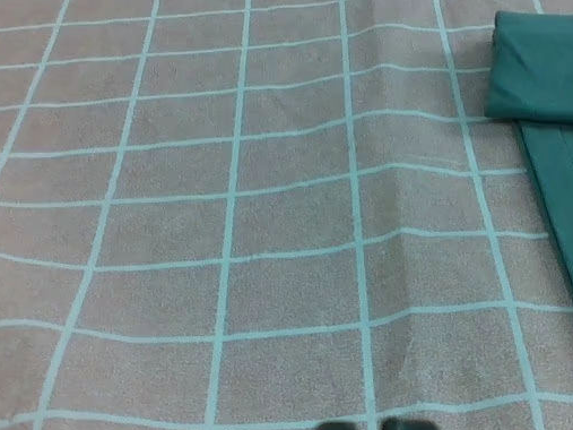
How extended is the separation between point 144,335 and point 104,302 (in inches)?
0.93

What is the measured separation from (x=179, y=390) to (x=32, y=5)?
0.31 m

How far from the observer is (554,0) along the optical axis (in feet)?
1.63

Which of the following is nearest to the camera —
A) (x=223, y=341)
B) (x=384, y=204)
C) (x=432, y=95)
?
(x=223, y=341)

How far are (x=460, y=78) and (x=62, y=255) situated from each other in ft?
0.62

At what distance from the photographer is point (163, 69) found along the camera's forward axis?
0.48 metres

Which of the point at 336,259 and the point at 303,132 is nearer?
the point at 336,259

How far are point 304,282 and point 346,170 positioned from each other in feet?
0.22

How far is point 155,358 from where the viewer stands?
327mm

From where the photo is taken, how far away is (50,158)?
1.409 ft

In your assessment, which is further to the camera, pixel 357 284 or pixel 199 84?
pixel 199 84

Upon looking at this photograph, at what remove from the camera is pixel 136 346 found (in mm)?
332

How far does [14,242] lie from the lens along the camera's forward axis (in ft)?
1.25

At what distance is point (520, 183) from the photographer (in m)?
0.38

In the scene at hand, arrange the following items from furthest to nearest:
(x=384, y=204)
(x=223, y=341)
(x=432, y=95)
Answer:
(x=432, y=95), (x=384, y=204), (x=223, y=341)

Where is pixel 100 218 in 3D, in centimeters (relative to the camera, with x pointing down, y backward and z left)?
(0.2, -39.2, 7.0)

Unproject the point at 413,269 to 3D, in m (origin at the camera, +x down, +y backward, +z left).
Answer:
(0.019, -0.343, -0.043)

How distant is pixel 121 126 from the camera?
17.56 inches

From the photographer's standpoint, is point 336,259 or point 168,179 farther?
point 168,179

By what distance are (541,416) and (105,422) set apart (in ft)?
0.42

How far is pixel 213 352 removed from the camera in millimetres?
326

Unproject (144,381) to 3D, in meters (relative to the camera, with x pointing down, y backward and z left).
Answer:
(0.052, -0.318, 0.044)

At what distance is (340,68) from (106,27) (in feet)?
0.44
